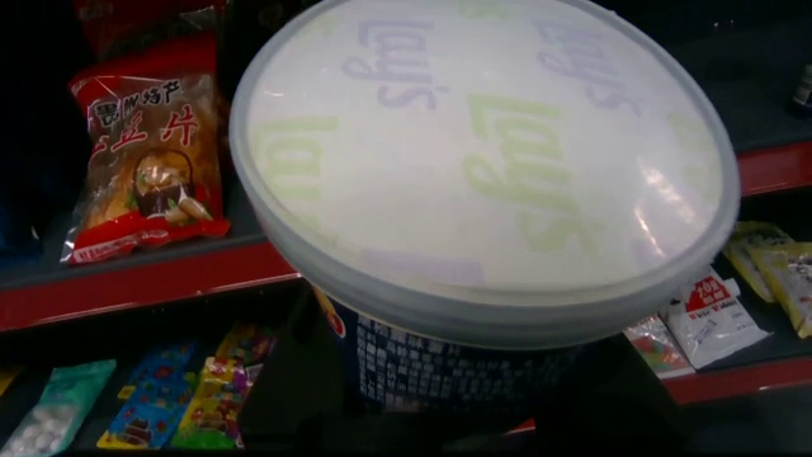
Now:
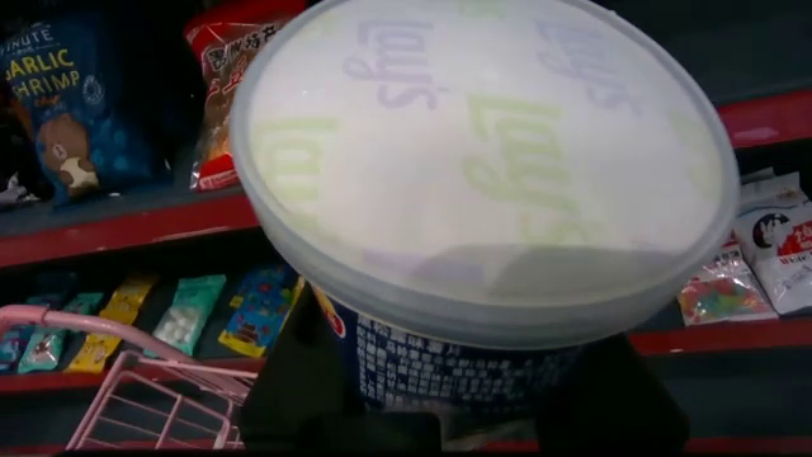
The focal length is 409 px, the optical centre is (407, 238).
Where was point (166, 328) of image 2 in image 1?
[26, 434]
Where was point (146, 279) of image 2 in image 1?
[5, 373]
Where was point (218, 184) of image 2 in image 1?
[99, 257]
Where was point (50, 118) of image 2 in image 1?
out of view
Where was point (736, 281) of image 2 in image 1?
[655, 338]
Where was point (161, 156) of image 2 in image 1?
[28, 224]
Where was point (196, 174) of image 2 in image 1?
[70, 244]
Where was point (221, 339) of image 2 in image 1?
[100, 444]
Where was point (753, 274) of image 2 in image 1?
[668, 330]
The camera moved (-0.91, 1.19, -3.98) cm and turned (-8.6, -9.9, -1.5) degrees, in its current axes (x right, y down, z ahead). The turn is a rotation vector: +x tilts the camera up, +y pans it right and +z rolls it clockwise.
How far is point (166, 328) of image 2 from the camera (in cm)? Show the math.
Match in image 1: (26, 434)
Lens distortion: small
Without the rotation = (26, 434) rotated by (8.6, 9.9, 1.5) degrees = (152, 337)
Shift in x = 152 - 166 = -14 px
Pixels from centre = 152 - 407 = -255 px
Depth = (focal length * move right - pixels from centre * move ahead) / shift = (409 * (-0.91) - (-255) * (-3.98)) / (-14) = (-372.19 - 1014.9) / (-14) = -1387.09 / (-14) = 99.1 cm
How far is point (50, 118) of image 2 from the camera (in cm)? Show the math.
Match in image 1: out of view, so can't triangulate
Estimated depth: about 55.0 cm
